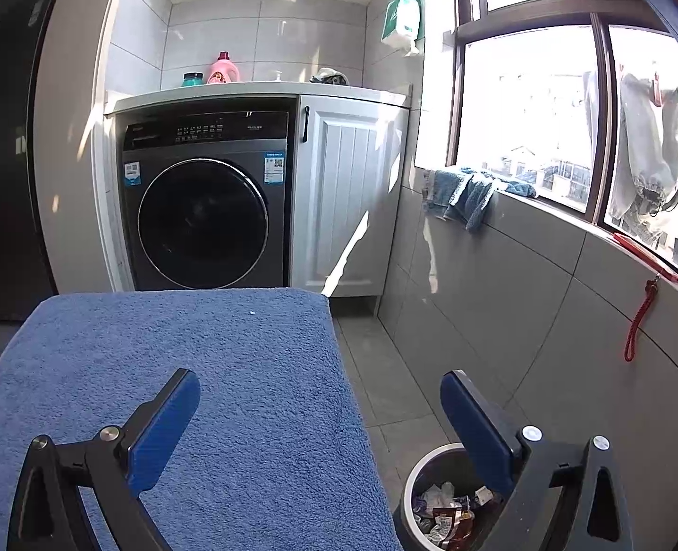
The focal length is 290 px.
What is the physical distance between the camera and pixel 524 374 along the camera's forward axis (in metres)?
0.50

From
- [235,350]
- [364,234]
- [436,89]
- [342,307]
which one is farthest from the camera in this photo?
[342,307]

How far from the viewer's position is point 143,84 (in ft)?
2.93

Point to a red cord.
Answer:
[634, 318]

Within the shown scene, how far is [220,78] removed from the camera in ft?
3.62

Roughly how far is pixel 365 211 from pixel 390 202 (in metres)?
0.10

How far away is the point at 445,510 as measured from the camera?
1.334ft

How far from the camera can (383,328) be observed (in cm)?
123.7

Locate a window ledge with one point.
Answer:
(572, 220)

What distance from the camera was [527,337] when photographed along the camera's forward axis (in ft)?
1.65

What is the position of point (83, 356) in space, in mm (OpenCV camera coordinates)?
(-363, 111, 282)

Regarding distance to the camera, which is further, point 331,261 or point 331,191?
point 331,261

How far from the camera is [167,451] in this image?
0.07 m

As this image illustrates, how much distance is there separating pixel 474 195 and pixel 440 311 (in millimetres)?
359

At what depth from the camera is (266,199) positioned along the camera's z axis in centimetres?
92.8

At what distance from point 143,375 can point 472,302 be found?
2.345 feet

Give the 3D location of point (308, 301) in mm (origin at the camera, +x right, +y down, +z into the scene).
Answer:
(-50, 43, 480)

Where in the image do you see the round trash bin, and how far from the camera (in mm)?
(439, 504), 429 mm

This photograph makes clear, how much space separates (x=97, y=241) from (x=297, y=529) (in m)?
1.06

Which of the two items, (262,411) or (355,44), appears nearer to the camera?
(262,411)
